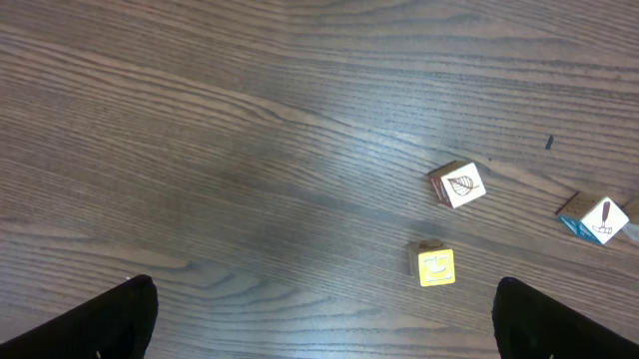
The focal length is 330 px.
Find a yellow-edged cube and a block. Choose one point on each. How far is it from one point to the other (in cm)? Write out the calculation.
Yellow-edged cube: pixel (431, 254), depth ~ 26.9 cm
Block: pixel (591, 214), depth ~ 27.3 cm
Gap across the image ~ 14.2 cm
Depth gap = 27.3 - 26.9 = 0.4 cm
Straight-line distance = sqrt(gap across the image**2 + depth gap**2) = sqrt(14.2**2 + 0.4**2) = 14.2 cm
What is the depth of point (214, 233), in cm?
29.7
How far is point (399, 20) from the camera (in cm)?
28.6
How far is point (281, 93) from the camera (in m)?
0.289
